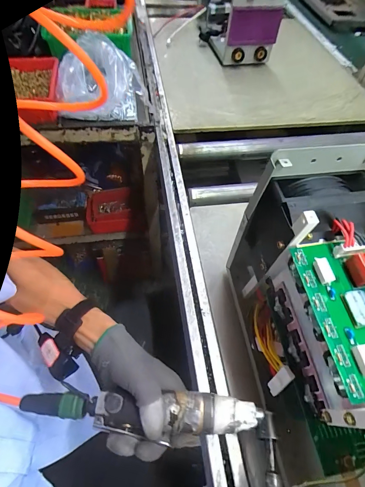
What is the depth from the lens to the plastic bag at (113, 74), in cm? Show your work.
Edges: (56, 92), (147, 92)
Actual size parallel to the image plane: about 22.5 cm
Size in pixels = 147 - 56 = 91 px
Focal length: about 280 px
Distance = focal length * actual size / size in pixels = 280 * 22.5 / 91 = 69.2 cm
